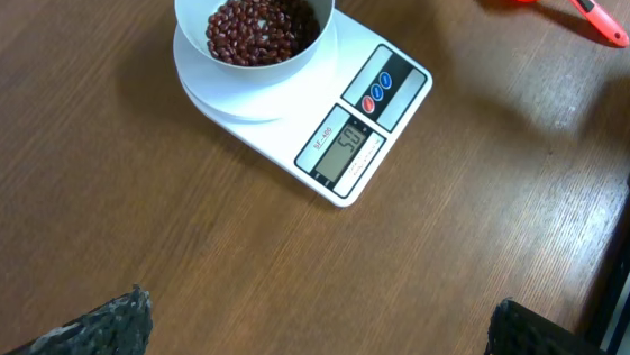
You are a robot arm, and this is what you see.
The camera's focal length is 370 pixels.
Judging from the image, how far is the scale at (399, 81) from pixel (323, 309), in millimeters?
214

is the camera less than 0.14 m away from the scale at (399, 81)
no

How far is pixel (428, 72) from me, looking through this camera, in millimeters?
341

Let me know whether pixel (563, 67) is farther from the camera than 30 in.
no

